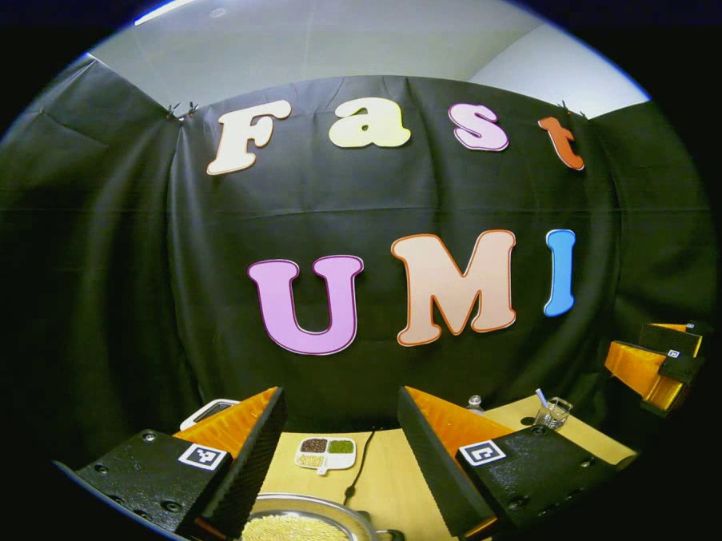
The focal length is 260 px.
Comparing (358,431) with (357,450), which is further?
(358,431)

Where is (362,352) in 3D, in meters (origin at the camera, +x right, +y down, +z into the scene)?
(0.007, 0.246, 0.649)

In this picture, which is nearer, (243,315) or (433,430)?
(433,430)

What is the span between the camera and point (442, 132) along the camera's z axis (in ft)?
2.170

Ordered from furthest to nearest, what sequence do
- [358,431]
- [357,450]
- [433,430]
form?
1. [358,431]
2. [357,450]
3. [433,430]

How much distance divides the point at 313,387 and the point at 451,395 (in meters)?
0.416

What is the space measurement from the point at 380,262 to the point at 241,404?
22.52 inches

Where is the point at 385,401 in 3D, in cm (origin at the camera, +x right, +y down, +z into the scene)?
(8.0, 43.1, 65.4)

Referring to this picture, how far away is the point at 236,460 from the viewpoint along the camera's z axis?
0.187ft

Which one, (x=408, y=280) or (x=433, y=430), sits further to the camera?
(x=408, y=280)

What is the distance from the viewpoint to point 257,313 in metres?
0.667

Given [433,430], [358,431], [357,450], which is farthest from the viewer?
[358,431]

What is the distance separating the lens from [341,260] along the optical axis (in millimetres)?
651

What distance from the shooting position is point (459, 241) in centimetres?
64.6

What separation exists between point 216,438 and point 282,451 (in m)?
0.673

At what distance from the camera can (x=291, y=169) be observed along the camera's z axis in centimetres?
68.4

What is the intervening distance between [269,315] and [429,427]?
63.2cm

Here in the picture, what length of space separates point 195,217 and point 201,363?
1.763 feet

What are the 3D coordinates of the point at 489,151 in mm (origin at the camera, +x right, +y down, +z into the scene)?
(422, -433, 667)

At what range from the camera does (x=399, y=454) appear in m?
0.508

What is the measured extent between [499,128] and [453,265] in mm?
612

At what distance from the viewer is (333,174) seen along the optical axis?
2.230 feet

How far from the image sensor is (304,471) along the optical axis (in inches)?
16.97
